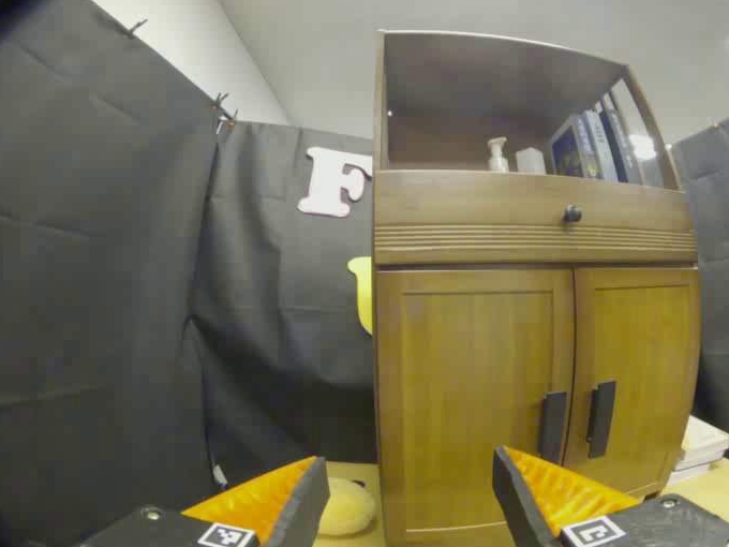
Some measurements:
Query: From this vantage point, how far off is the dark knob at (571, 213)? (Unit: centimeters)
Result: 44.3
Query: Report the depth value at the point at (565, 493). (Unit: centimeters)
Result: 8.0
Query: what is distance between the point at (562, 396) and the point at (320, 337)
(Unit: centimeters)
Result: 69.8
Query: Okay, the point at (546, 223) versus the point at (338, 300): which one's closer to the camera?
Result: point at (546, 223)
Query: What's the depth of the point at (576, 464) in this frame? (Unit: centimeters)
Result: 39.2
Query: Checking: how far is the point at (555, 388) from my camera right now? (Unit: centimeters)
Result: 42.1
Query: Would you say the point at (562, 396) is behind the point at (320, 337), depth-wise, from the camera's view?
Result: no
